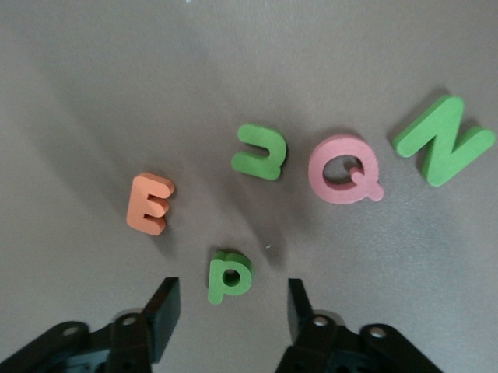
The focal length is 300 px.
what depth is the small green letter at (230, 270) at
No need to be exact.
Depth: 18 centimetres.

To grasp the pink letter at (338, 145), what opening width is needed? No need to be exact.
3 centimetres wide.

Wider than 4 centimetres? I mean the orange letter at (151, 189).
No

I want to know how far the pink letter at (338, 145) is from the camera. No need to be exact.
About 14 centimetres from the camera.

